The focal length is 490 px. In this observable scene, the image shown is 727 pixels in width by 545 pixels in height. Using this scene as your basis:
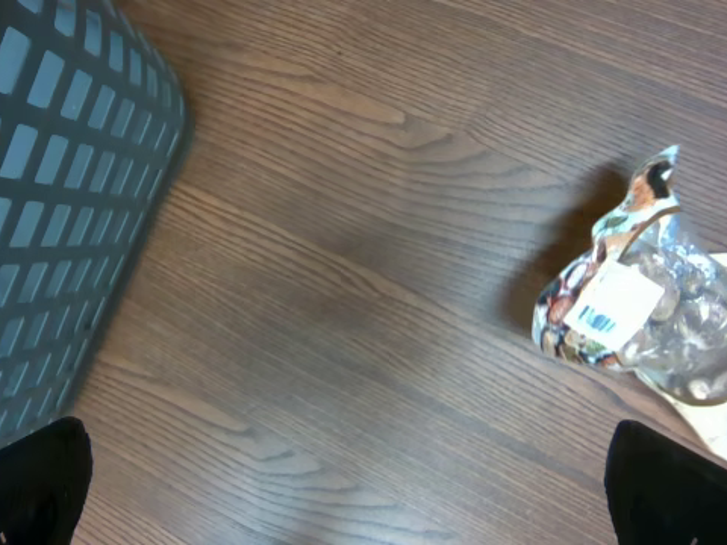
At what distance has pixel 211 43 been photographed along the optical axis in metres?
0.404

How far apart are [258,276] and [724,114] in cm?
36.7

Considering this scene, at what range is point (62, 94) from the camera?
0.798 feet

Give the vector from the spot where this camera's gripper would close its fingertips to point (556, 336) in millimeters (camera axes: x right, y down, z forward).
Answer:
(131, 8, 232)

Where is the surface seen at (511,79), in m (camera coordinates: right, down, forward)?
(0.111, -0.146, 0.377)

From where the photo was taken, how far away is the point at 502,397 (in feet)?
1.254

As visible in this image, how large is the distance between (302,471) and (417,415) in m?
0.107

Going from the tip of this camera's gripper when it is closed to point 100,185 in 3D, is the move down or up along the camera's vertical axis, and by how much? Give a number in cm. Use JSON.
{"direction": "up", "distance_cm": 9.1}

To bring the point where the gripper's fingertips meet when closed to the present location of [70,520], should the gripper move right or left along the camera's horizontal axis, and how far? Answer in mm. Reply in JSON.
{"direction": "left", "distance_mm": 49}

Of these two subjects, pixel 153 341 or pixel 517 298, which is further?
pixel 153 341

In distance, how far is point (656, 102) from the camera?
365 millimetres

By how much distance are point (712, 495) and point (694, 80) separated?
388 mm

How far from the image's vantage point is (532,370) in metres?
0.379

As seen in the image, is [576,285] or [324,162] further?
[324,162]

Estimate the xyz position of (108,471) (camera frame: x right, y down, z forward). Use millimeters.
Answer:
(-228, 177, 425)

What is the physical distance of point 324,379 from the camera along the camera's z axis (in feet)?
1.306

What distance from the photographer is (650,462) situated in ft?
0.260

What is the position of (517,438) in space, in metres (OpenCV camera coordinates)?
(0.118, 0.128, 0.381)

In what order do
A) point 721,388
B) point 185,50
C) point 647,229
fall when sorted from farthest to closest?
point 185,50
point 721,388
point 647,229

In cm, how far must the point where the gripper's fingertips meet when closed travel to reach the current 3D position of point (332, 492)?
33.9

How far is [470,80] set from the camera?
0.380 metres

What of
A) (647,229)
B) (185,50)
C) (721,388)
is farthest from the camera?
(185,50)

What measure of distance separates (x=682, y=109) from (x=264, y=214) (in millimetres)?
322

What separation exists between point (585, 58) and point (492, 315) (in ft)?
0.668

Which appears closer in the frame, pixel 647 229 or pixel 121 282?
pixel 647 229

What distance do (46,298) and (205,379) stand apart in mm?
142

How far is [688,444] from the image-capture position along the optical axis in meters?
0.368
